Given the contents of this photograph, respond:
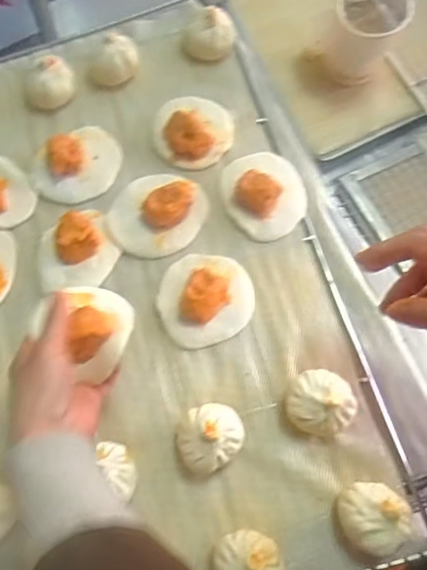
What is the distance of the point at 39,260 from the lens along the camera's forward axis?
514 mm

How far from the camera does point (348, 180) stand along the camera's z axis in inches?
23.73

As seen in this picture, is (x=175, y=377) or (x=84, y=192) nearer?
(x=175, y=377)

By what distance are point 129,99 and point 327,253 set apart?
0.896 feet

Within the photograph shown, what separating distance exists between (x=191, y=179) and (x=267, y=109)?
129 millimetres

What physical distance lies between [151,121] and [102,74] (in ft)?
0.240

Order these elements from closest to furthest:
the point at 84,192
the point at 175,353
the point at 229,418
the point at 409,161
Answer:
the point at 229,418 < the point at 175,353 < the point at 84,192 < the point at 409,161

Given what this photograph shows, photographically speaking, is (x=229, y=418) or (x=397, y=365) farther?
(x=397, y=365)

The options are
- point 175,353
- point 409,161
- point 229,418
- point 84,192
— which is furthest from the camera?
point 409,161

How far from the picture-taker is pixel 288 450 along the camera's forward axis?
468 millimetres

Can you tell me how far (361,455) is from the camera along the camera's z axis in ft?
1.534

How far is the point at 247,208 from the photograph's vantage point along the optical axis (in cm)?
54.5

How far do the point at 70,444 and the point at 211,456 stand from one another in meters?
0.130

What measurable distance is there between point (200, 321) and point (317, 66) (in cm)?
34.5

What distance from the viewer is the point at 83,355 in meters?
0.411

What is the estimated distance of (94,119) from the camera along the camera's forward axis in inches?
23.05

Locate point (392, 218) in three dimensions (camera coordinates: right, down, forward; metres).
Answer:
(0.189, -0.070, 0.594)

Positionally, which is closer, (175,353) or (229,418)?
(229,418)

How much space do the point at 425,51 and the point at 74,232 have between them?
0.459 m

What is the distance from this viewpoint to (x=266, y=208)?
537 mm

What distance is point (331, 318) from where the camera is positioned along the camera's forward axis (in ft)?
1.713

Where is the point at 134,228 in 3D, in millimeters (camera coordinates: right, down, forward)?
(-80, -57, 536)

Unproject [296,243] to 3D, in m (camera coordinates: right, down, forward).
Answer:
(0.081, -0.041, 0.547)
